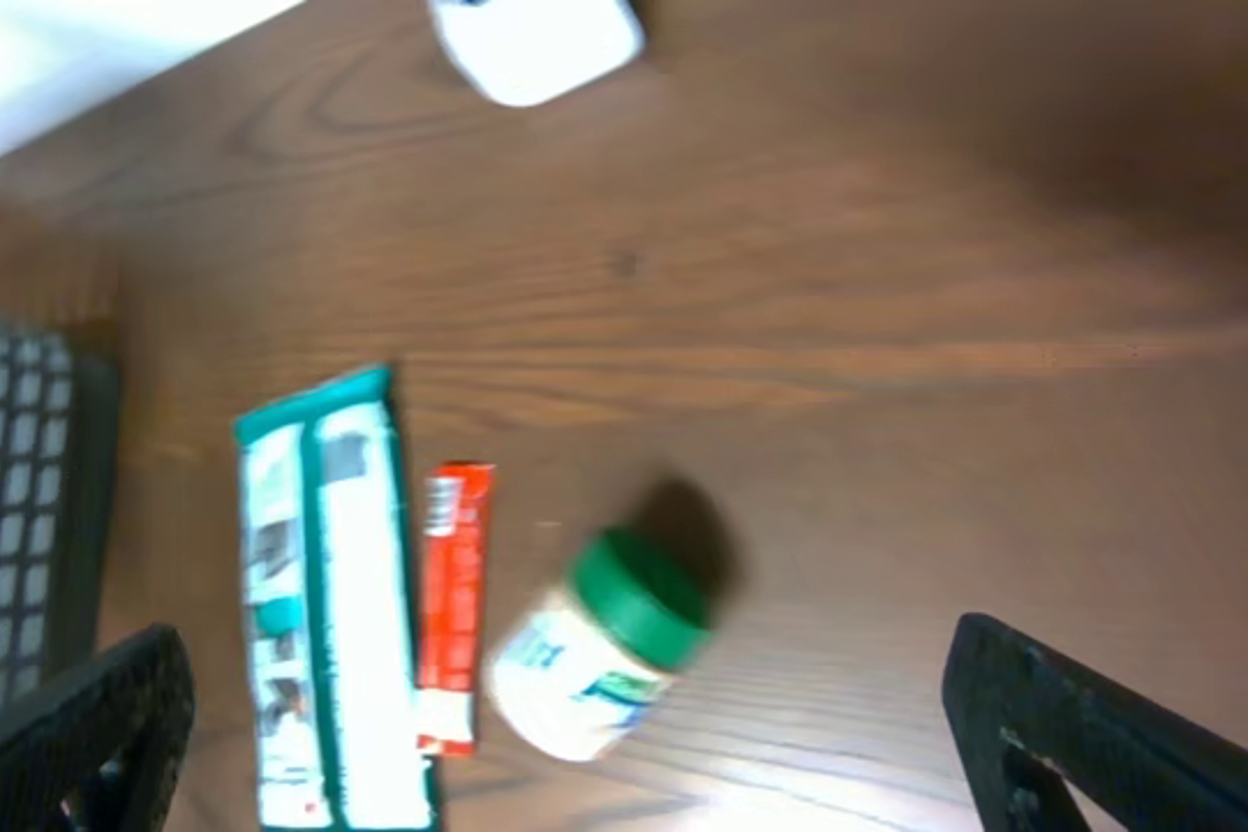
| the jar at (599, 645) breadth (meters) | 0.06 |
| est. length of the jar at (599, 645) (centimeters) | 10 |
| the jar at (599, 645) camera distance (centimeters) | 31 |
